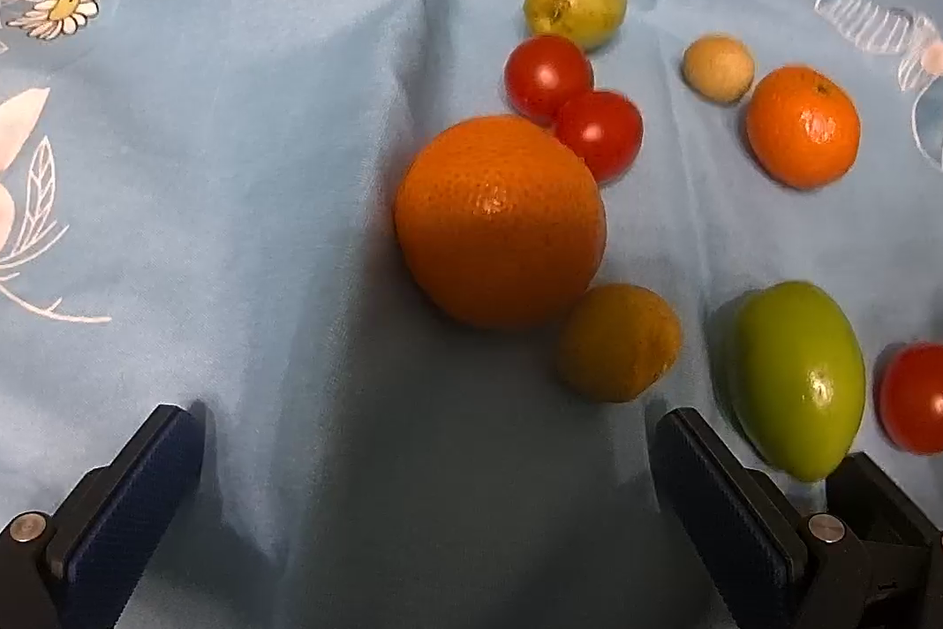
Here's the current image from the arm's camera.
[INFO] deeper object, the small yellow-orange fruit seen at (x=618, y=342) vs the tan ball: tan ball
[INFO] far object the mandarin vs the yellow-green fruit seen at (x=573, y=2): yellow-green fruit
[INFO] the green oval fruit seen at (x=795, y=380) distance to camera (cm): 8.6
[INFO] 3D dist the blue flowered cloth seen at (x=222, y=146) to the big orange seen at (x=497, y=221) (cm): 9.2
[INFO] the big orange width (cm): 3.8
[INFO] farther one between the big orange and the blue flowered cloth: blue flowered cloth
